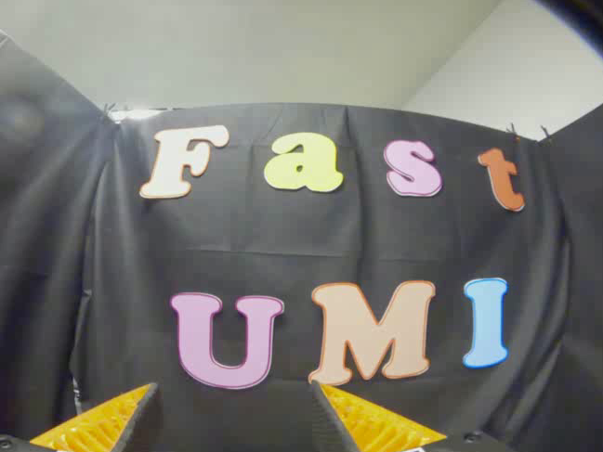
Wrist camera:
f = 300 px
**the depth at point column 218, row 190 (mm)? No need to be exact. Tell me briefly.**
Roughly 913 mm from the viewpoint.

**Would you say point column 23, row 315 lies more than 200 mm from where the camera is? (yes/no)**
yes

**How far away from the viewer does point column 333, row 286 sit (mm)? No need to be exact. Tell me briefly.**
Maybe 812 mm.

**Which of point column 273, row 373 and point column 103, row 212 is at the front, depth-wise? Tell me briefly.**
That would be point column 273, row 373.

**How far off is point column 146, row 284 from whoever took this picture (mm)? No need to be exact. Tell me briefly.**
It's 799 mm away.

